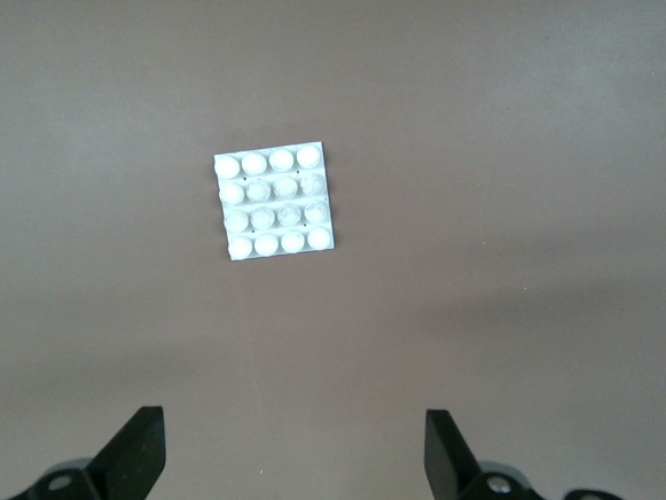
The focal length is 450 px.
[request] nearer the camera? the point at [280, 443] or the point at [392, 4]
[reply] the point at [392, 4]
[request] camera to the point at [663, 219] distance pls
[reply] 53.6 cm
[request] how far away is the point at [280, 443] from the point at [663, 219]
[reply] 55.9 cm
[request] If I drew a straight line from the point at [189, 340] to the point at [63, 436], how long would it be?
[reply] 22.9 cm
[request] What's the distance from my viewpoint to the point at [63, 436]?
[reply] 59.0 cm
